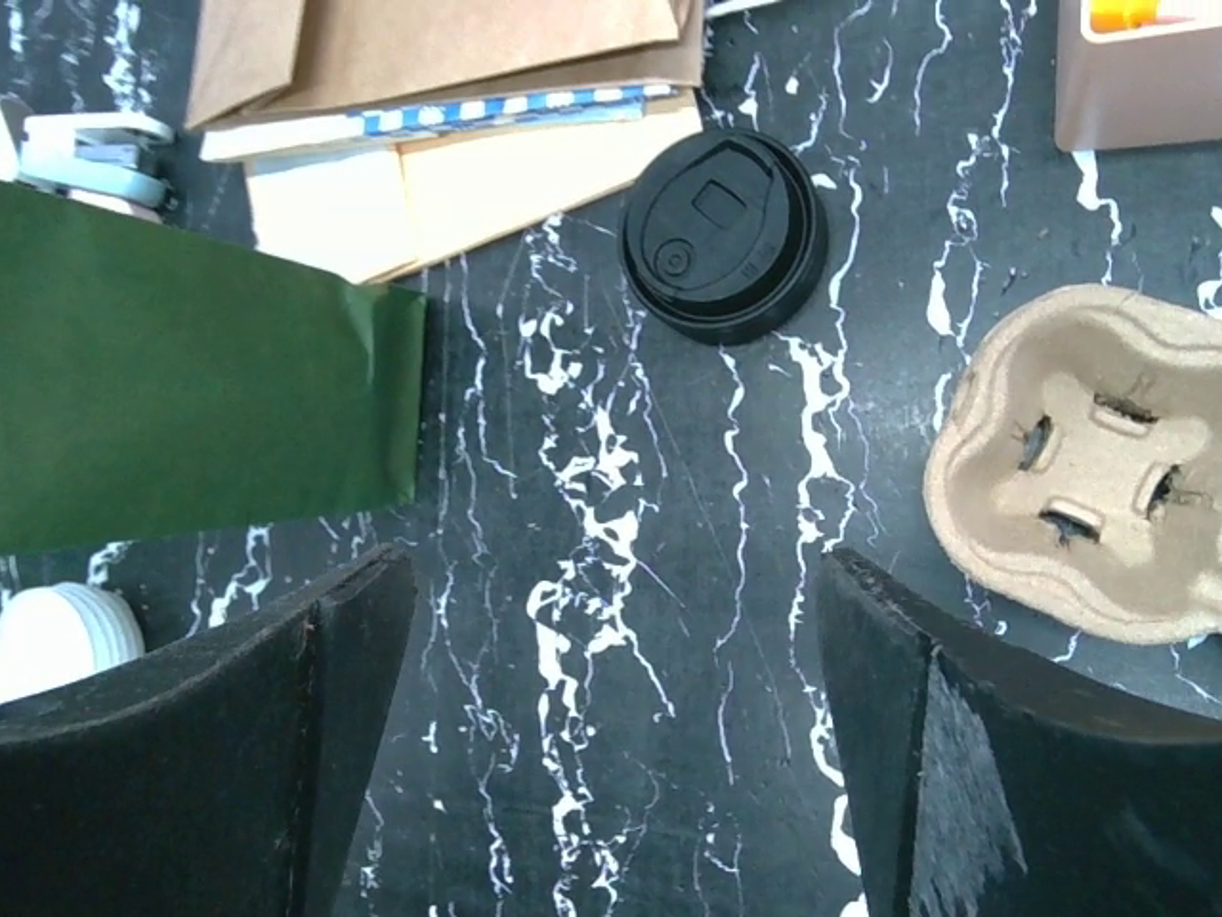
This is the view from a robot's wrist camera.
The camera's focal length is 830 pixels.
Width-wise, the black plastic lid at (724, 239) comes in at 8.4 centimeters.
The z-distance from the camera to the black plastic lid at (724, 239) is 34.0 centimeters.
